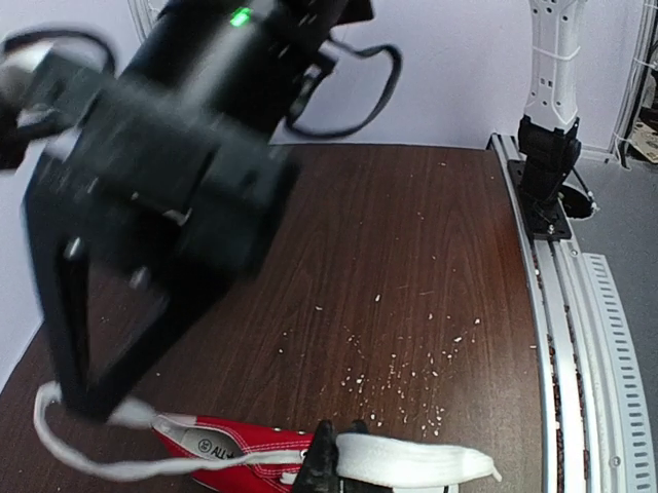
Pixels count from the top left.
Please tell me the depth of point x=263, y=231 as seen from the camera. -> about 3in
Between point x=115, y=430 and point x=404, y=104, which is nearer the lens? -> point x=115, y=430
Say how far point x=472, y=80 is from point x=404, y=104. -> about 6in
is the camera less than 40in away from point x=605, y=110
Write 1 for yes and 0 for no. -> 1
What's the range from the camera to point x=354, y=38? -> about 22in
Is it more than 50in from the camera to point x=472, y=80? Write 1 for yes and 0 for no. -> 0
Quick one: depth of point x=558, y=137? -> about 14in
